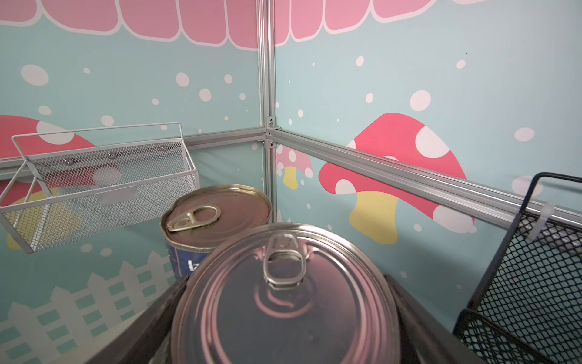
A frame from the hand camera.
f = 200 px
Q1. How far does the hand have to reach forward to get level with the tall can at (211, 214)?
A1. 53 millimeters more.

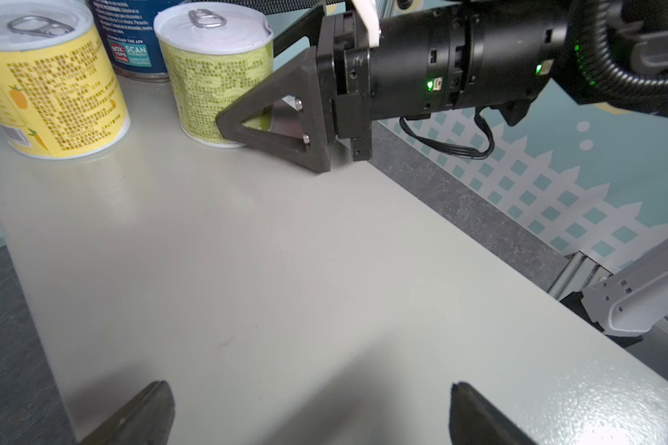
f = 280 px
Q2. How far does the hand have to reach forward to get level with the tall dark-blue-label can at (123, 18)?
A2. 200 millimeters more.

